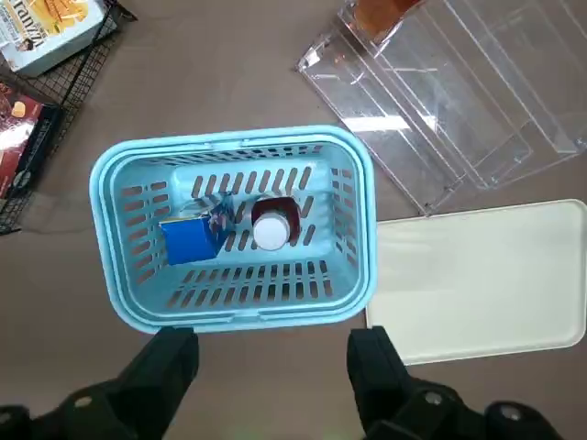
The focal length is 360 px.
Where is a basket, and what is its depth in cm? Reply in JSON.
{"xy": [318, 280], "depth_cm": 50.5}
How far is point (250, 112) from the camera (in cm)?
55.4
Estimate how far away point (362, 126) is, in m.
0.558
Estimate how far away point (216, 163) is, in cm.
56.5
